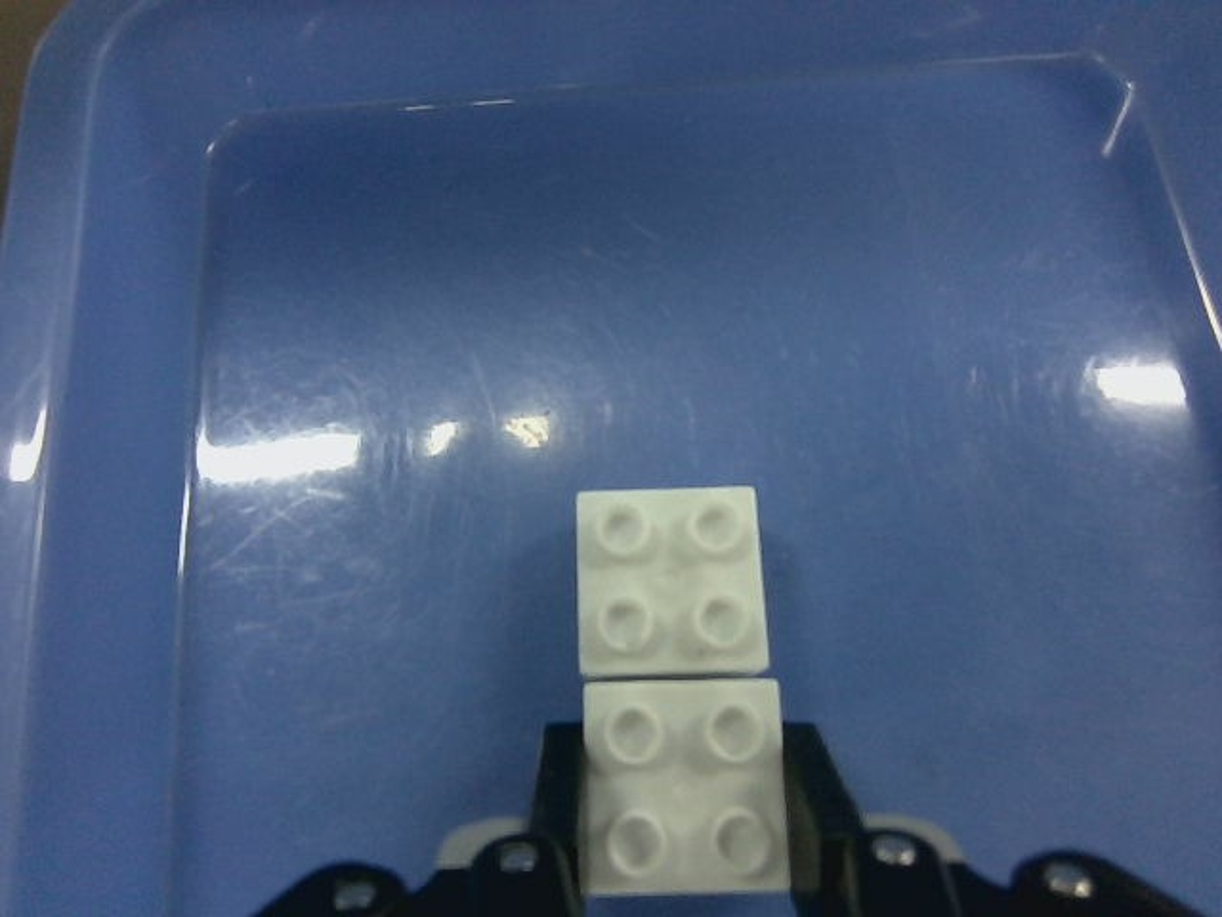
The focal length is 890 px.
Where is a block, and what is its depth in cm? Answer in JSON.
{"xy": [669, 558], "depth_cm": 15.6}
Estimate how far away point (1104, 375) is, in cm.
18.8
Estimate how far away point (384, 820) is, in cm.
16.1
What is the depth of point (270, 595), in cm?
17.4
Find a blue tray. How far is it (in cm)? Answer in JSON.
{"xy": [371, 277], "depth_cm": 19.7}
